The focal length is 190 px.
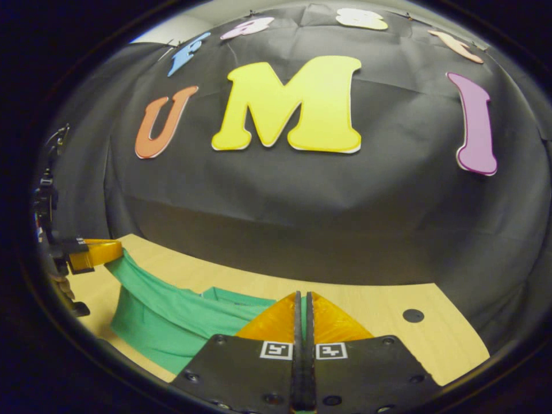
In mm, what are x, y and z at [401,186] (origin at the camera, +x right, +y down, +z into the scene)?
(243, -48, 296)

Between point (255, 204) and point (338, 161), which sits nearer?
point (338, 161)

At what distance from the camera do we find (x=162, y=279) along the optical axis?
385 mm

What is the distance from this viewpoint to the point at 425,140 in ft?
0.840

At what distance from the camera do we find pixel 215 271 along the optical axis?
467 mm

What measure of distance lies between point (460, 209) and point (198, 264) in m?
0.709

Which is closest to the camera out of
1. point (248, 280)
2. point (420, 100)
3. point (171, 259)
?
point (420, 100)

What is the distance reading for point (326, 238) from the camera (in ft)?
1.233

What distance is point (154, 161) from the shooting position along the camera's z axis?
19.26 inches

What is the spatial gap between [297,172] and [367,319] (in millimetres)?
381

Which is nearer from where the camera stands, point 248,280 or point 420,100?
point 420,100

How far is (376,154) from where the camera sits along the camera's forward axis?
0.307 meters

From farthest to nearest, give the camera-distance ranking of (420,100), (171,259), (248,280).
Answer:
(171,259) > (248,280) > (420,100)

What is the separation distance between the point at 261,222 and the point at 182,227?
10.16 inches

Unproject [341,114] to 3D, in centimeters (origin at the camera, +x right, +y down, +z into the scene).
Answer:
(12.8, -22.3, 32.3)

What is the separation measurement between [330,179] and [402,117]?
230mm

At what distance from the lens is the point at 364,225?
1.120 ft

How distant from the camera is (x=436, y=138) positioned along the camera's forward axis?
0.800 feet

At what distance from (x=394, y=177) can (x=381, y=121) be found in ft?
0.459

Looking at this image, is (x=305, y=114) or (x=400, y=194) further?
(x=305, y=114)

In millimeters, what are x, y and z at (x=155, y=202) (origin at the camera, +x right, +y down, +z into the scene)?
(-391, -21, 496)

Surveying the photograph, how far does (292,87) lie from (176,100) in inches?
16.44

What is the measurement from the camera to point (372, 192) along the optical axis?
1.046ft
